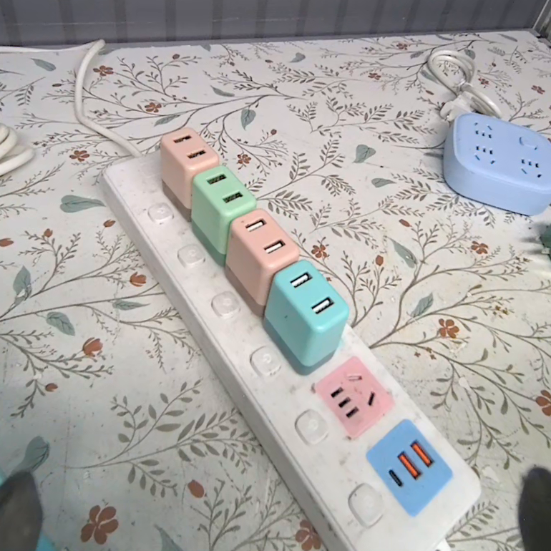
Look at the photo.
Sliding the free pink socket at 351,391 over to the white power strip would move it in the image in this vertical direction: down.
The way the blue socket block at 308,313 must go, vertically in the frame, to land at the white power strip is down.
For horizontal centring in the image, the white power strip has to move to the left.
